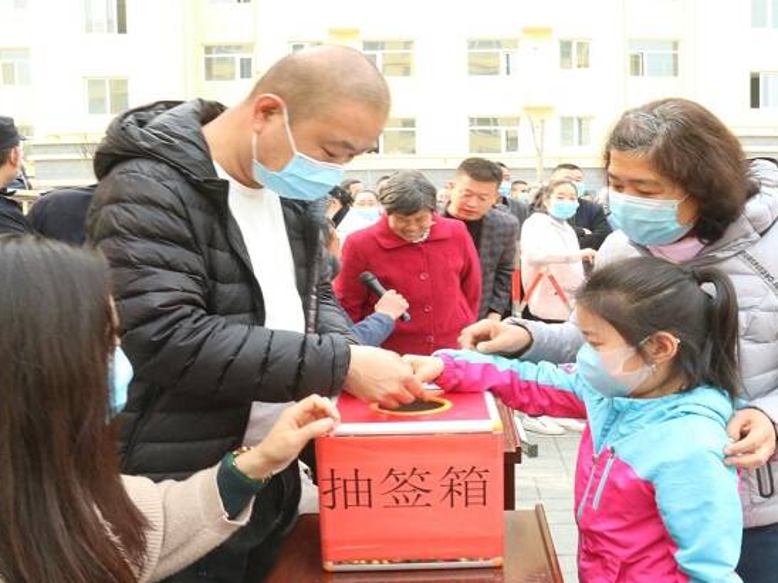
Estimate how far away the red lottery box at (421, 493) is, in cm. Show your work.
Edge pixels: (317, 482), (504, 482)
Real size ≈ 31.4 cm
Apparent size = 504 − 317 = 187 px
Focal length ≈ 850 px
Depth = focal length × real size ÷ apparent size = 850 × 31.4 ÷ 187 = 142.7 cm
